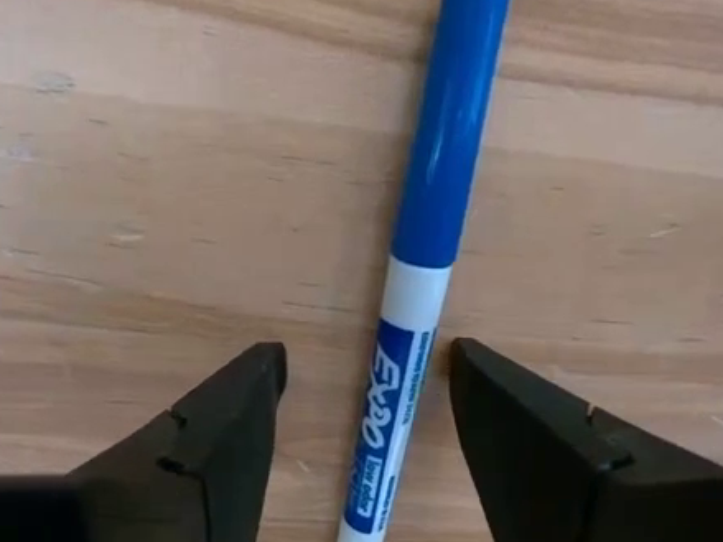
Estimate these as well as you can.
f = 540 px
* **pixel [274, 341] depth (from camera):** 0.108 m
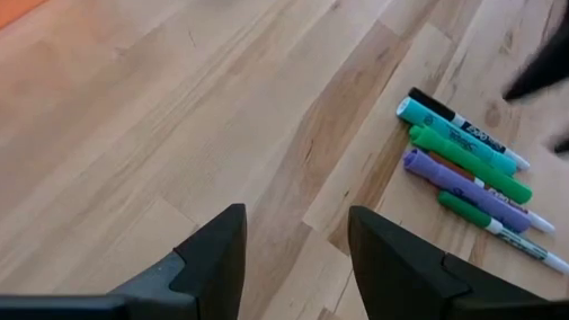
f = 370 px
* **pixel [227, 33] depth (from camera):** 0.305 m
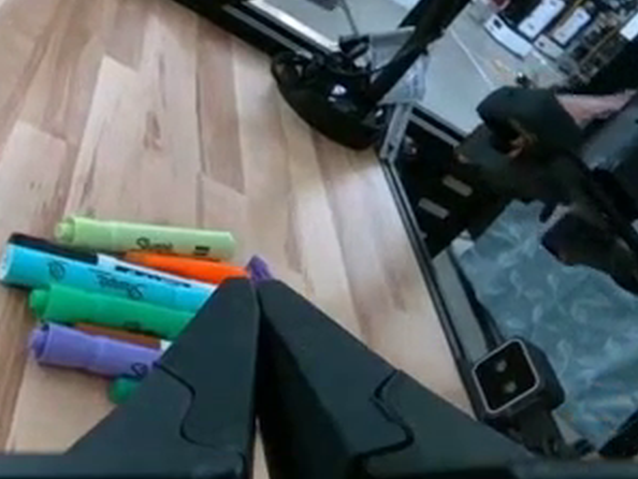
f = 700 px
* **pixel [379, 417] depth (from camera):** 0.068 m
